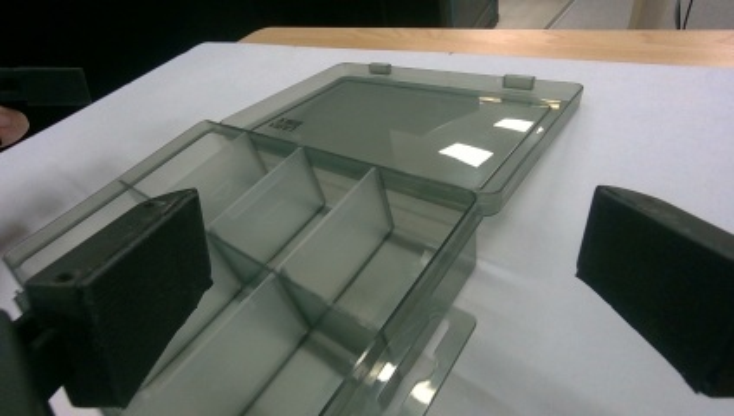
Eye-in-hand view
Input: Camera-to-point at x=549, y=307 range? I need it in centimetres.
Output: 14.7 cm
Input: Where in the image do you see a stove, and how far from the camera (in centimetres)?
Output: not in the image
Input: What depth does the camera see the point at x=238, y=19 at? I need it in centimetres.
Output: 95.7 cm
